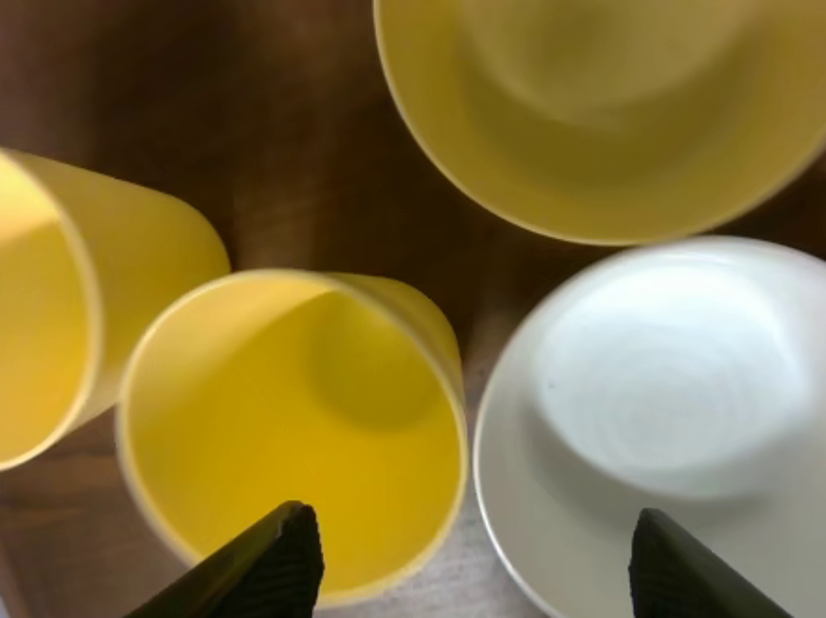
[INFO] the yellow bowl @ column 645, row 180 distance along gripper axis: 11.5 centimeters
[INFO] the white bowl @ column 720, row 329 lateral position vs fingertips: 8.1 centimeters to the right
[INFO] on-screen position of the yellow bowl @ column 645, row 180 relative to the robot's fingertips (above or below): above
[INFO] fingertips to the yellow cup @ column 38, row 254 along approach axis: 10.7 centimeters
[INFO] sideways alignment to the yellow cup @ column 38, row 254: 13.4 centimeters to the left
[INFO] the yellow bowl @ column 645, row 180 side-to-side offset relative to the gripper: 5.3 centimeters to the right
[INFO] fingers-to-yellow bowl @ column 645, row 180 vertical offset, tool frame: 3.7 centimeters up
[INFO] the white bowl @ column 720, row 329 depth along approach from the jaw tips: 10.7 centimeters
